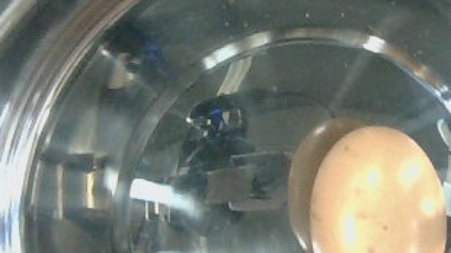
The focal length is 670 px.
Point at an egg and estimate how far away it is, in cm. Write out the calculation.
Pixel: (377, 220)
Opposite edges: (310, 222), (445, 222)
Apparent size = 445 - 310 = 135 px
Physical size ≈ 4.4 cm
Depth = focal length * physical size / apparent size = 670 * 4.4 / 135 = 21.8 cm
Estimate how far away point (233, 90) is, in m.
0.236
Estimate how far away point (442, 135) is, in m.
0.246
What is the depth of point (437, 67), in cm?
23.9
